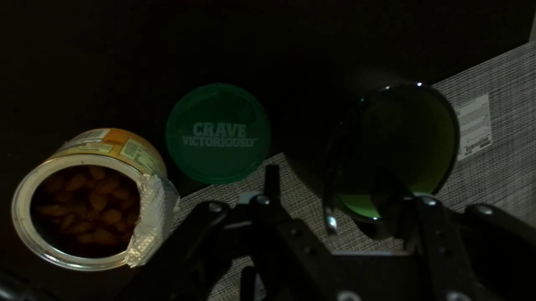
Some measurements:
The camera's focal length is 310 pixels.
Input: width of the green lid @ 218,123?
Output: 8.4 centimetres
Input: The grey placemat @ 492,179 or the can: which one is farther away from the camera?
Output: the grey placemat
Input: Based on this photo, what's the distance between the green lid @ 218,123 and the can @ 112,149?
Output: 8.2 centimetres
